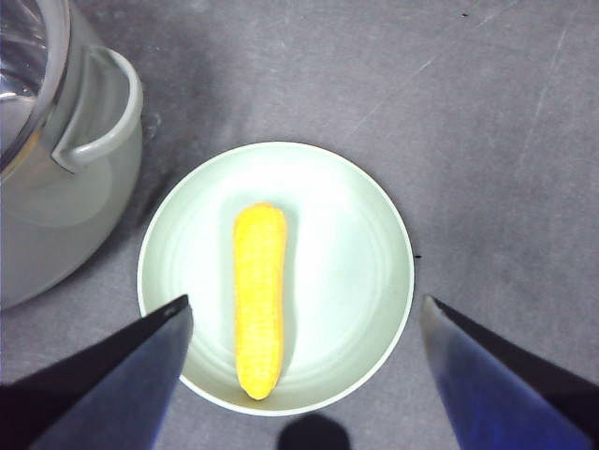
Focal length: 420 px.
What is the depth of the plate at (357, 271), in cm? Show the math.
Actual span ≈ 20.1 cm
Edges: (208, 160), (348, 394)
Apparent span = sqrt((348 - 208)^2 + (394 - 160)^2) = 273 px
Distance from the camera = focal length * actual span / apparent span = 420 * 20.1 / 273 = 30.9 cm
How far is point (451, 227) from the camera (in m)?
0.348
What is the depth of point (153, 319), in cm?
10.8
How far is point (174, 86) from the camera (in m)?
0.381
